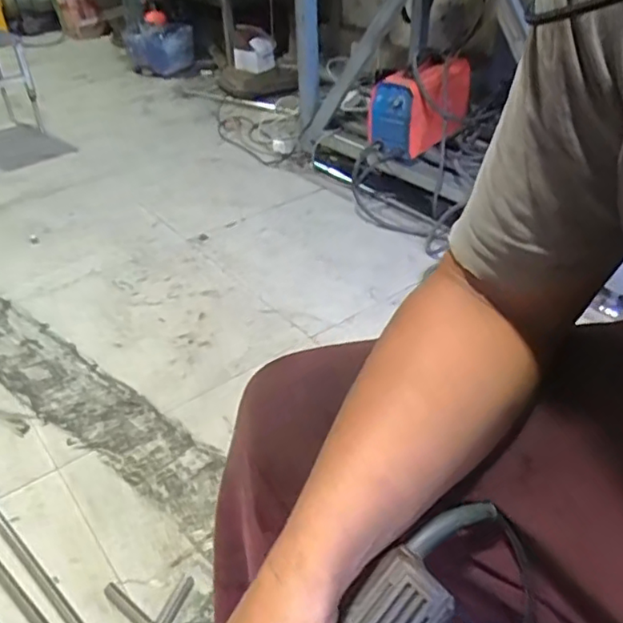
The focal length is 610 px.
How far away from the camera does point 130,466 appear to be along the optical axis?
44.05 inches

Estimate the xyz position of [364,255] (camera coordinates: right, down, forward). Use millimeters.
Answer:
(144, -152, 1634)

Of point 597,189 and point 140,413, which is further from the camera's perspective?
point 140,413

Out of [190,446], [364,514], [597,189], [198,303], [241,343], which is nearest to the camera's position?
[597,189]

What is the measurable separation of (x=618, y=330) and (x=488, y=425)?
0.176 metres

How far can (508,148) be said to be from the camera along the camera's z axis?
0.350 meters

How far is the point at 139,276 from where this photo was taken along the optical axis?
5.247 ft

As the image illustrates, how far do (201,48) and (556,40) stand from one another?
2589mm

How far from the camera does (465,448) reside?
38.4 centimetres

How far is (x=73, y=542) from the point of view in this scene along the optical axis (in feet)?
3.243

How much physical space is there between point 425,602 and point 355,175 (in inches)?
56.51

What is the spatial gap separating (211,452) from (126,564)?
0.251 metres

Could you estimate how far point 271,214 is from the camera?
1.770 metres

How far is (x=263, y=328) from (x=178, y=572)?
594 millimetres

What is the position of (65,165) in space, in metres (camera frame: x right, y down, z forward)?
(-0.838, -0.497, 2.058)

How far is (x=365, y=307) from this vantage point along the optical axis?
4.698 ft

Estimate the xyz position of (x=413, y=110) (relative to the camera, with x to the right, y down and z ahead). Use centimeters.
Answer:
(25.6, -50.4, 151.4)

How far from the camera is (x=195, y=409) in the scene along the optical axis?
1223 millimetres

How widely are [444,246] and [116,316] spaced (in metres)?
0.854

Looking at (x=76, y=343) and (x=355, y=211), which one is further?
(x=355, y=211)

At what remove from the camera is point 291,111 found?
201.5 centimetres

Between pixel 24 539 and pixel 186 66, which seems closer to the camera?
pixel 24 539

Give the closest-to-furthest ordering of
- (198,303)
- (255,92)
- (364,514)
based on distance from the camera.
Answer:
(364,514) < (198,303) < (255,92)
